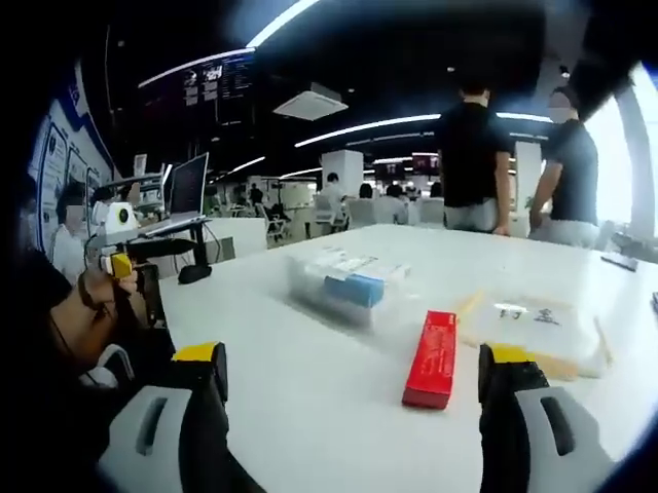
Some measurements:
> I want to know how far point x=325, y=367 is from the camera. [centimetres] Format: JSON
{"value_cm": 21.0}
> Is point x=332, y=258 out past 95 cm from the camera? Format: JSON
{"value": false}
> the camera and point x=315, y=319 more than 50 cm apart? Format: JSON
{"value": false}
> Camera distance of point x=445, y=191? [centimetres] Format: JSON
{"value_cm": 109.8}
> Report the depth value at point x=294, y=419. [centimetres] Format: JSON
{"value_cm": 14.0}
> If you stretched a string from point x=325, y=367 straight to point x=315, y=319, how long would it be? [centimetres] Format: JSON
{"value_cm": 10.2}
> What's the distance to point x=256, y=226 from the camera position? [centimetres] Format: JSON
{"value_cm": 200.6}
